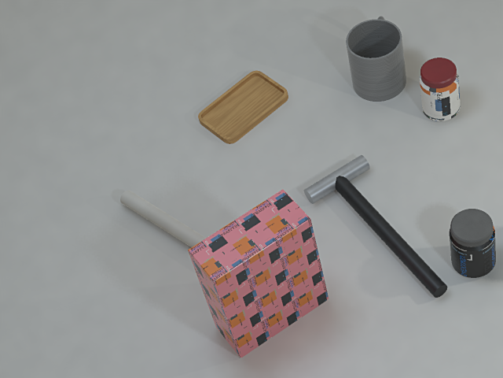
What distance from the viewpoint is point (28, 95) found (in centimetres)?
222.7

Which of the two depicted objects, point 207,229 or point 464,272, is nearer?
point 464,272

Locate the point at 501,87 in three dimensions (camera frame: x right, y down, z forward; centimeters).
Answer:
(41.4, -16.8, 204.6)

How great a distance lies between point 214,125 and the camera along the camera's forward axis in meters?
2.100

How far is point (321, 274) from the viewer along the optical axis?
5.886 ft

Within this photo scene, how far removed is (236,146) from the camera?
2.067 m

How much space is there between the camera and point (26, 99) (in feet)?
7.289

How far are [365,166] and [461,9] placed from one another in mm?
395

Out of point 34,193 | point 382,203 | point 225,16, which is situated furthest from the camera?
point 225,16

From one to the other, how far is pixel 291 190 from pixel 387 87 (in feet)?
0.797

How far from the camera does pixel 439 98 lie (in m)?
1.973

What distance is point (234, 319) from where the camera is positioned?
1.738 meters

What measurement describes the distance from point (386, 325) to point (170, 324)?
0.326 metres

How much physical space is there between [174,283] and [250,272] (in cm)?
25.9

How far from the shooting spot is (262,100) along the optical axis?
2.117 meters

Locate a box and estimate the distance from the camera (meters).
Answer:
[260,272], 1.703 meters

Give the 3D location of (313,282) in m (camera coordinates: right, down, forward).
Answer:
(0.090, 0.136, 1.794)

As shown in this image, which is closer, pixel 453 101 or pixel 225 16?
pixel 453 101
